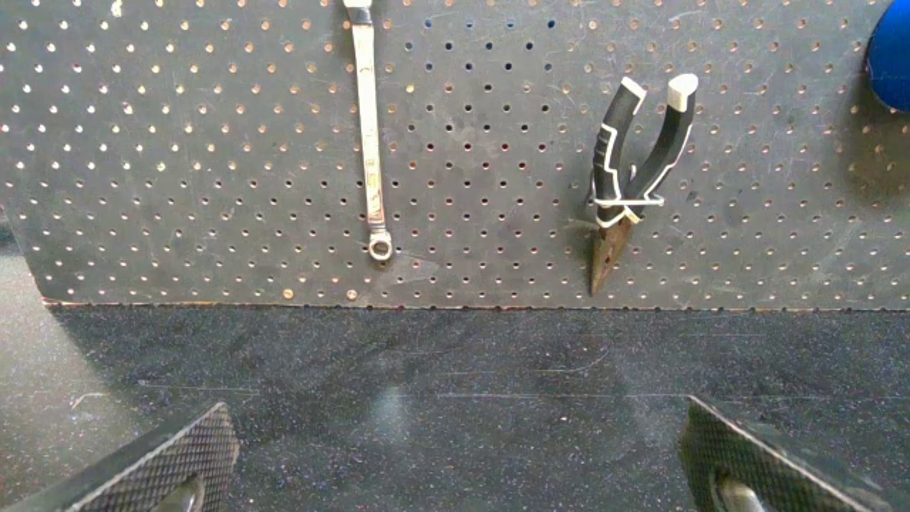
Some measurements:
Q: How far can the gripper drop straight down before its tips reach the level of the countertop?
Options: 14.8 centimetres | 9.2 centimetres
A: 14.8 centimetres
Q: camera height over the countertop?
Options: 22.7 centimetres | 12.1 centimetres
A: 22.7 centimetres
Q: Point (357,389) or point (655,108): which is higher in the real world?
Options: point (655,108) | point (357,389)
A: point (655,108)
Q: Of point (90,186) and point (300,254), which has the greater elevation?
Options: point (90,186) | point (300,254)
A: point (90,186)
